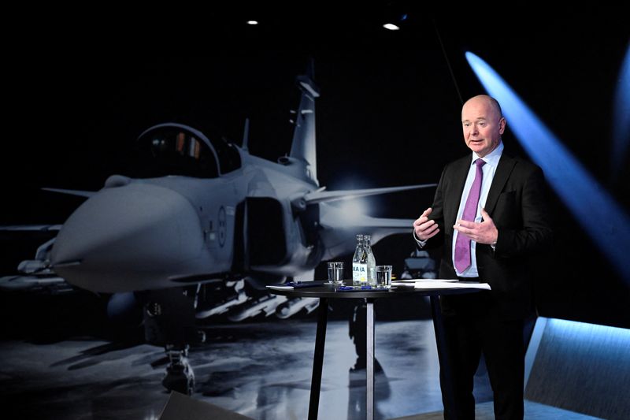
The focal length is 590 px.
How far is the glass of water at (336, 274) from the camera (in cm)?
238.7
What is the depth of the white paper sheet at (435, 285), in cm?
215.2
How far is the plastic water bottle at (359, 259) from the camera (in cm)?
230.5
